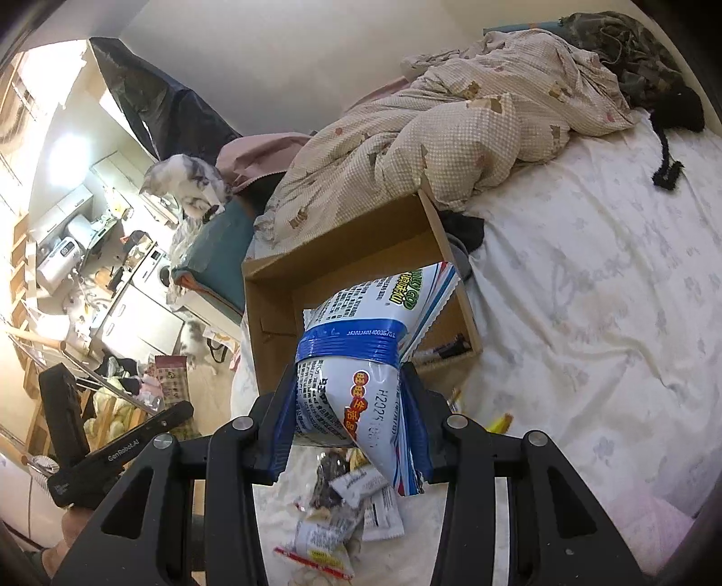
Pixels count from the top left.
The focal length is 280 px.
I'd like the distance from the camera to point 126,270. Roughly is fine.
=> 7ft
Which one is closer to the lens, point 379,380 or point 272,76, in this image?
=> Point 379,380
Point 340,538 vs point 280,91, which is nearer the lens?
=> Point 340,538
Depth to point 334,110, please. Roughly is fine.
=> 5ft
